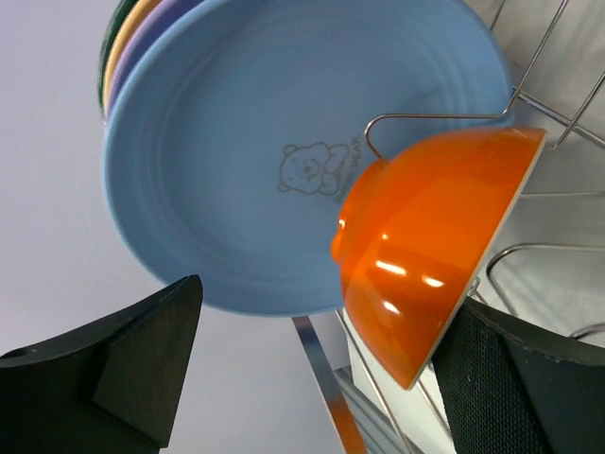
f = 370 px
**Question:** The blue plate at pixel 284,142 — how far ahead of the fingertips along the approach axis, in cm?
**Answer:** About 6.8 cm

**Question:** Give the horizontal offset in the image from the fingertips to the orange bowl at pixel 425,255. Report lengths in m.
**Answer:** Right 0.038 m

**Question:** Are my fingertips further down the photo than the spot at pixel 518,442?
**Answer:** No

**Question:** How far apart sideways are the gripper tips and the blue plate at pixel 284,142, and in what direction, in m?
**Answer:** Left 0.011 m

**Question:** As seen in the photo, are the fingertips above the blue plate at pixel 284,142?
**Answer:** No

